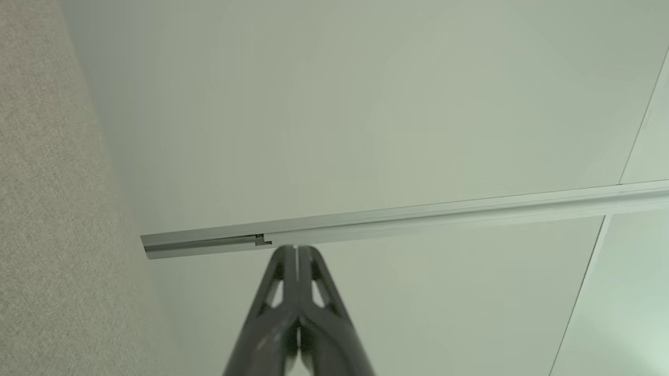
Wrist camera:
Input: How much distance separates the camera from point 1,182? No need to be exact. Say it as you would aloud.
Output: two hundred four millimetres
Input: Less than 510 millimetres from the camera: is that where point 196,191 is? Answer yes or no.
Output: no
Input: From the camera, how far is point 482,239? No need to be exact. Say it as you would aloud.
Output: eight hundred fifty-two millimetres
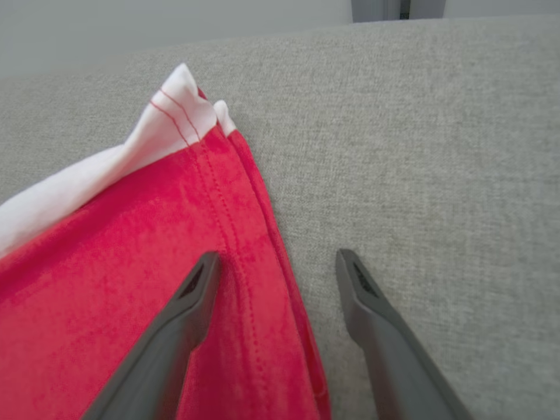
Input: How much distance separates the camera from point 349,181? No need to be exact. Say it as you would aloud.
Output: one hundred thirty millimetres
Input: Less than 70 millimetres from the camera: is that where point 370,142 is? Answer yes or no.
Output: no
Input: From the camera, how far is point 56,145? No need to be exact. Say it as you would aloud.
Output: one hundred eighty-two millimetres
